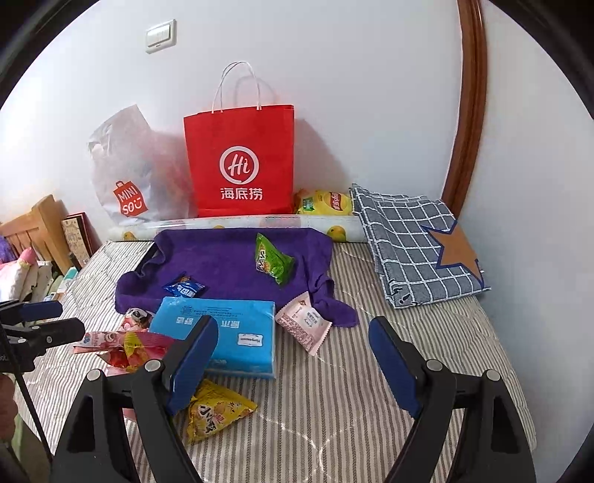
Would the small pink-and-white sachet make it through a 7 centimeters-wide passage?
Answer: Yes
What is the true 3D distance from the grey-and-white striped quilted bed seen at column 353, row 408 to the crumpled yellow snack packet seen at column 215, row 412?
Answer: 15.4 centimeters
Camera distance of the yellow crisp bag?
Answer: 54.7 centimeters
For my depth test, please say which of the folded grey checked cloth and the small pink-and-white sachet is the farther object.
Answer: The folded grey checked cloth
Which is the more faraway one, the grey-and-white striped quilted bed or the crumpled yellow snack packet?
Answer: The grey-and-white striped quilted bed
